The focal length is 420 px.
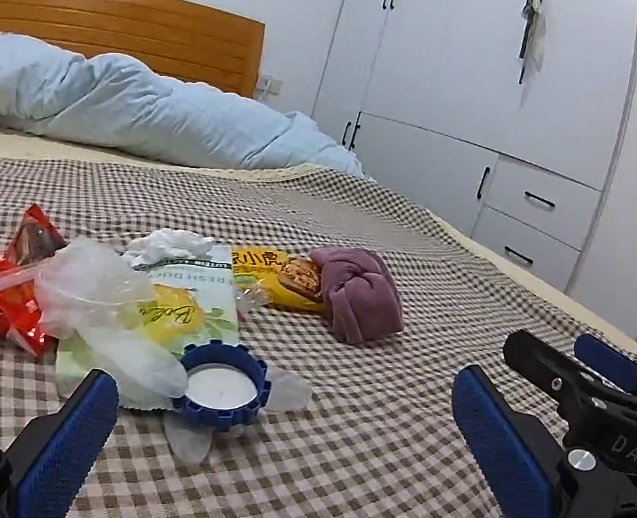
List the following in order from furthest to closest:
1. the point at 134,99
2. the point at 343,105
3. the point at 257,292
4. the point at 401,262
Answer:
the point at 343,105
the point at 134,99
the point at 401,262
the point at 257,292

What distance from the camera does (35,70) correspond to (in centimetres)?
77.9

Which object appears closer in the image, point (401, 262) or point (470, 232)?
point (401, 262)

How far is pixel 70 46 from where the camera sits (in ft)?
4.735

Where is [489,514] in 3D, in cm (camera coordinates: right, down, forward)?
(10.5, 15.1, 20.0)

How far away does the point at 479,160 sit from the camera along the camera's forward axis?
4.795 ft

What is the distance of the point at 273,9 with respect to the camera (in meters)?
1.957

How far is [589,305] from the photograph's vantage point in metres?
1.119

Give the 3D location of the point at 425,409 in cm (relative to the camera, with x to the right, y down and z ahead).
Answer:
(8.2, 11.2, 29.2)

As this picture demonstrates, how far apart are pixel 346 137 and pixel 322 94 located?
14.99 inches

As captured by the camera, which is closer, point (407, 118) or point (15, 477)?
point (15, 477)

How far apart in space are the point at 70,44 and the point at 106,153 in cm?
113.9

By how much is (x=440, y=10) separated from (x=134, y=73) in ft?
4.592

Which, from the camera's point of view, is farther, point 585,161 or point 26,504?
point 585,161

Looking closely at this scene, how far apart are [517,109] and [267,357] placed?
1.394m

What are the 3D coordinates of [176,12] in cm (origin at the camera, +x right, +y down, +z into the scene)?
(-65.3, -117.6, 165.5)

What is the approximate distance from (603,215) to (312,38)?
179.2cm

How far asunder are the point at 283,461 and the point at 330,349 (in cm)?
16.0

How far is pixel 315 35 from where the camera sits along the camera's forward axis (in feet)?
7.048

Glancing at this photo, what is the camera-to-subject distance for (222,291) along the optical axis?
0.283m

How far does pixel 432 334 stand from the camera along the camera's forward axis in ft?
1.450

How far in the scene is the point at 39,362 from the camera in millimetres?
195

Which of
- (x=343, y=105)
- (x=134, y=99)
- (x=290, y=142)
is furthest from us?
(x=343, y=105)
